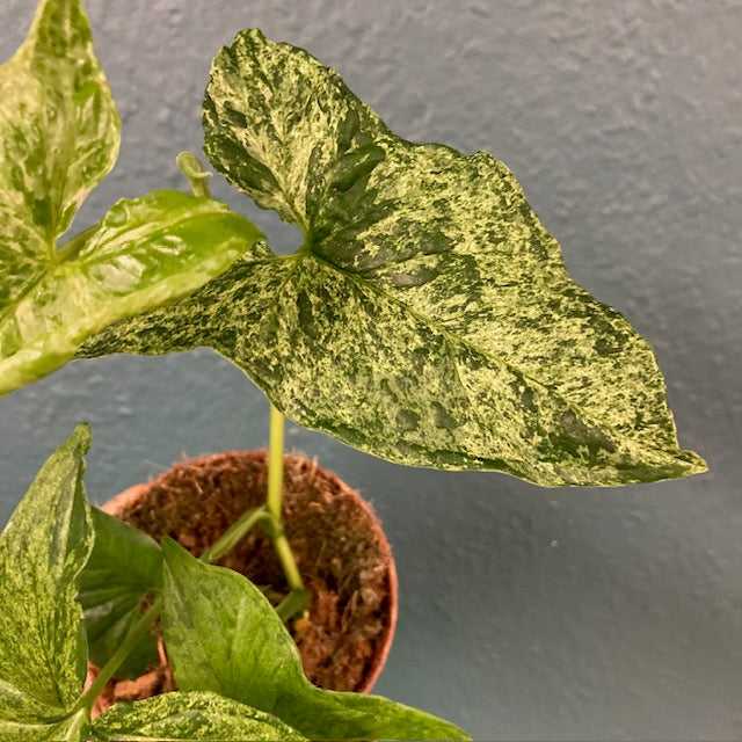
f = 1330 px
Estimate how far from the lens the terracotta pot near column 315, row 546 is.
42.3 centimeters
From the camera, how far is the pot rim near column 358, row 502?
42.9 centimeters
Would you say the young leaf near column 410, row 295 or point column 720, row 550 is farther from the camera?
point column 720, row 550
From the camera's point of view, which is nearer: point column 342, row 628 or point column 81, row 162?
point column 81, row 162
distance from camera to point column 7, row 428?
50.8 centimeters
